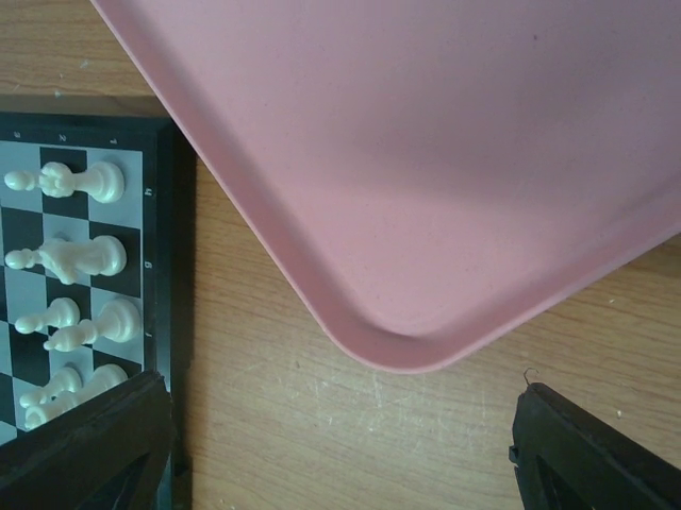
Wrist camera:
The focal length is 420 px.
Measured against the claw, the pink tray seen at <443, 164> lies right.
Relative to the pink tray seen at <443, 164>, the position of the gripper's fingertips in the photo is lower.
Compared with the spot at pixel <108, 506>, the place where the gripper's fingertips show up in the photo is higher.
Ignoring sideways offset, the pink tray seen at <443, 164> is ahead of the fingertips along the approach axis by 7.1 cm.
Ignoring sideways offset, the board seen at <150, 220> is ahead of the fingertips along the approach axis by 9.2 cm.
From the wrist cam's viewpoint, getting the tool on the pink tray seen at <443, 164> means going up.
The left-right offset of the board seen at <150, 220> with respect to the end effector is 8.3 cm left.
